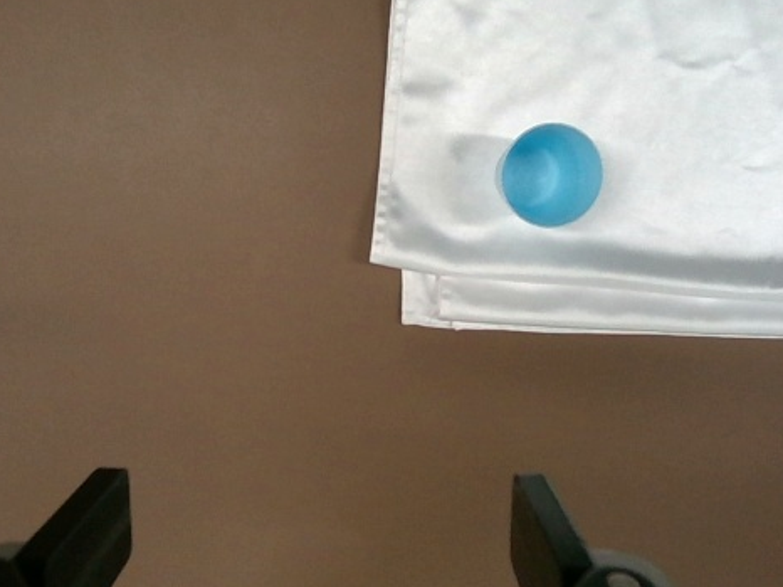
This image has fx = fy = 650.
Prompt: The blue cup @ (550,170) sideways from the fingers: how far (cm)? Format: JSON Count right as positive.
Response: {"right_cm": 14.8}

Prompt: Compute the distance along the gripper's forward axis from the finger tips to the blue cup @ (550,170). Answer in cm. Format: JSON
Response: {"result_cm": 32.7}

